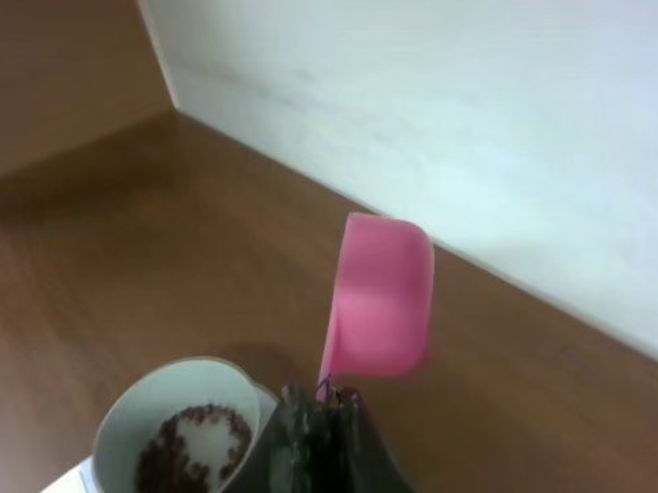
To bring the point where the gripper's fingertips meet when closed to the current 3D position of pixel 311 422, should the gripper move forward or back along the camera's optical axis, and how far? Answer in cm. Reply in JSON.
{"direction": "back", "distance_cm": 2.0}

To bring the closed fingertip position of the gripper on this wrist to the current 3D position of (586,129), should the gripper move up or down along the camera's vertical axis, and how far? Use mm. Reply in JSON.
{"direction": "up", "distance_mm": 134}

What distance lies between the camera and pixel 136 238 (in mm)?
660

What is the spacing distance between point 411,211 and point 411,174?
0.06 meters

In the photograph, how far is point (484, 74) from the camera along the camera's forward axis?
421 mm

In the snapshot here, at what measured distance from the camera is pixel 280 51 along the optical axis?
25.45 inches

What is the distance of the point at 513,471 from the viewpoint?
35.4cm

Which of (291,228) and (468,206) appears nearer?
(468,206)

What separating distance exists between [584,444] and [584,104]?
11.11 inches

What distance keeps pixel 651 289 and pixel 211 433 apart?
1.325 feet

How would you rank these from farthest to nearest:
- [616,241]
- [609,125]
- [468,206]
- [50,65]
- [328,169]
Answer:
1. [50,65]
2. [328,169]
3. [468,206]
4. [616,241]
5. [609,125]

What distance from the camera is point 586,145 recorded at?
381mm

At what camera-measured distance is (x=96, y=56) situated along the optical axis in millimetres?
908

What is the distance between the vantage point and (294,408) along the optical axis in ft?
0.26

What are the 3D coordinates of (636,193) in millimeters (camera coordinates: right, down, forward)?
(257, -44, 368)

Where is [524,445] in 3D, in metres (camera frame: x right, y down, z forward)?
(0.163, 0.167, 0.369)

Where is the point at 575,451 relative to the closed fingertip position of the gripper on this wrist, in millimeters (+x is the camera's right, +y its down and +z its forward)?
(202, 133, 267)

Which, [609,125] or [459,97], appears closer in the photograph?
[609,125]

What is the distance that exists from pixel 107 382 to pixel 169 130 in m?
0.65

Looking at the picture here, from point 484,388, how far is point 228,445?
0.772ft

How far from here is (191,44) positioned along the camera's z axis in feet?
2.78

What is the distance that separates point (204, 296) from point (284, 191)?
9.55 inches

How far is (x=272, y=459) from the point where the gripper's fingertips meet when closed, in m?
0.03

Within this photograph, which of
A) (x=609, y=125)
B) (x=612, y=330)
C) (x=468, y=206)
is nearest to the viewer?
(x=609, y=125)

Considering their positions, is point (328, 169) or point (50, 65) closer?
point (328, 169)

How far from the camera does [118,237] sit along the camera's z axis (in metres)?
0.67

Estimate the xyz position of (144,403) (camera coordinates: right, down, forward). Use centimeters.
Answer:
(-14.9, 12.6, 35.8)
